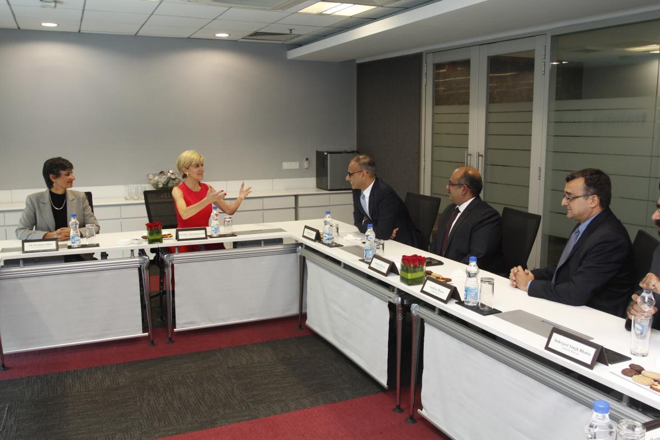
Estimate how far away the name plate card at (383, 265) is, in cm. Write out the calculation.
Edge pixels: (370, 260), (394, 271)
Physical size ≈ 14.7 cm
Apparent size = √((394 − 370)² + (271 − 260)²) = 26 px
Focal length ≈ 560 px
Distance from the camera = focal length × physical size ÷ apparent size = 560 × 14.7 ÷ 26 = 316.6 cm
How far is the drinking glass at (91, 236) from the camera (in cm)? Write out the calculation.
Edge pixels: (89, 224), (91, 246)
Physical size ≈ 16.8 cm
Apparent size = √((91 − 89)² + (246 − 224)²) = 22 px
Distance from the camera = focal length × physical size ÷ apparent size = 560 × 16.8 ÷ 22 = 427.6 cm
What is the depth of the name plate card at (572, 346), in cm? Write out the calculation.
Edge pixels: (548, 336), (597, 358)
Physical size ≈ 19.3 cm
Apparent size = √((597 − 548)² + (358 − 336)²) = 54 px
Distance from the camera = focal length × physical size ÷ apparent size = 560 × 19.3 ÷ 54 = 200.1 cm
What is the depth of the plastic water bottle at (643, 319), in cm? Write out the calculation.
Edge pixels: (645, 289), (637, 356)
Physical size ≈ 24.2 cm
Apparent size = √((645 − 637)² + (356 − 289)²) = 67 px
Distance from the camera = focal length × physical size ÷ apparent size = 560 × 24.2 ÷ 67 = 202.3 cm
